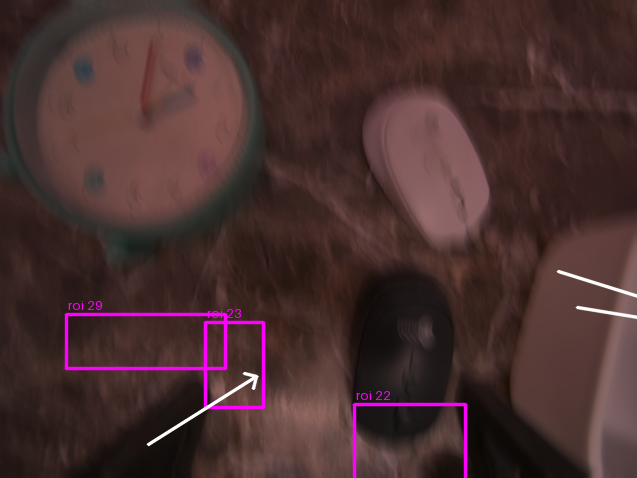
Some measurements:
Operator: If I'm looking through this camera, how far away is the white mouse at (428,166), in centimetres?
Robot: 15.5
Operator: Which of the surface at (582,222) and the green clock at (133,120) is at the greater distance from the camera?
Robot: surface at (582,222)
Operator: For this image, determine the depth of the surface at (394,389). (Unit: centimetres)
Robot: 14.6
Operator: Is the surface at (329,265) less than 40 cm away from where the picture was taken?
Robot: yep
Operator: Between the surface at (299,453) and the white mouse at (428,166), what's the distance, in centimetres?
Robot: 18.1
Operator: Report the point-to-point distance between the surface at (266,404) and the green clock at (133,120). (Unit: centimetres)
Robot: 17.1
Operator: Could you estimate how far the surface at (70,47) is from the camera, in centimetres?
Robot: 15.3
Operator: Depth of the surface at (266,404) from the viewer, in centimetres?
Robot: 16.8
